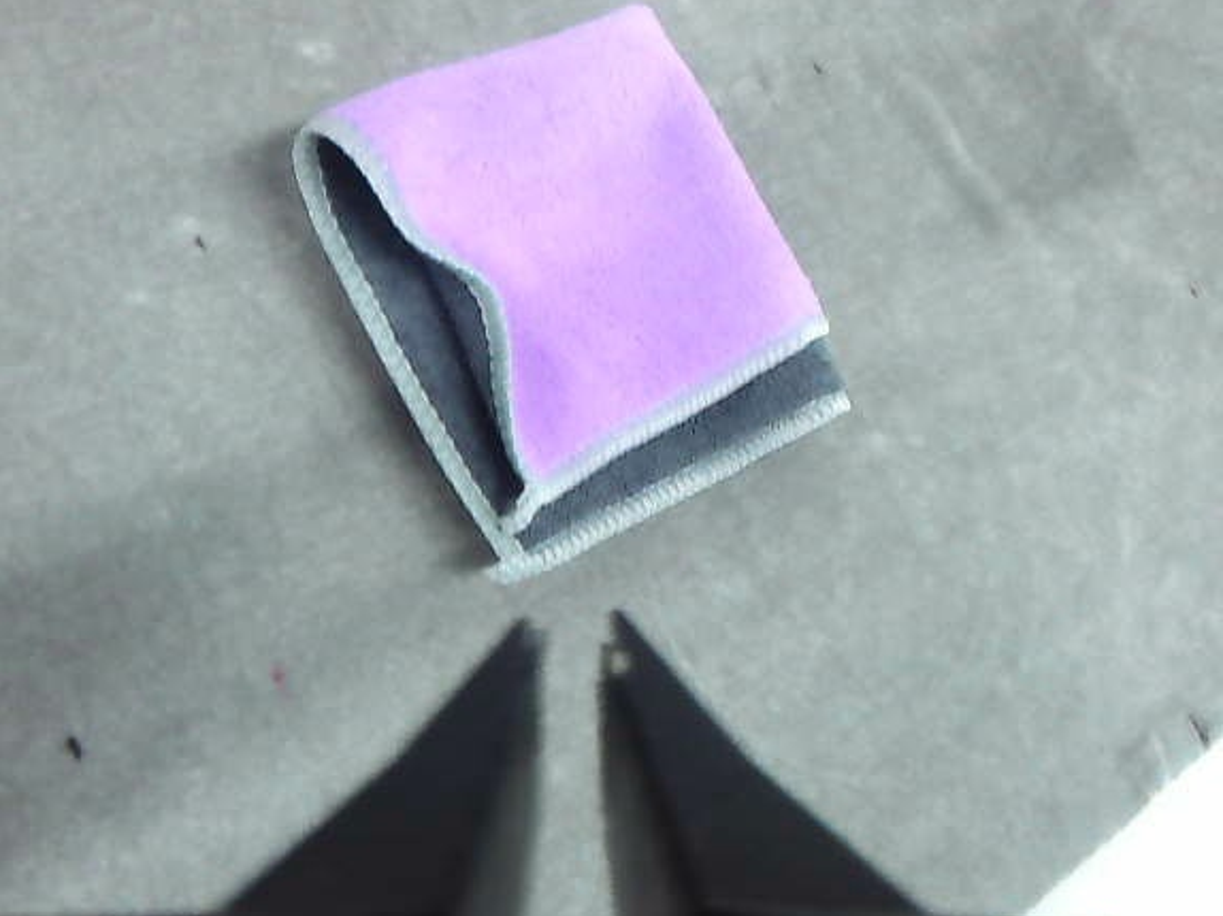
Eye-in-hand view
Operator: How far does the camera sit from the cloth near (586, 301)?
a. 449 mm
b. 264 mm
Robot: b
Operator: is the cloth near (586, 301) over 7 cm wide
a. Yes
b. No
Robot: a
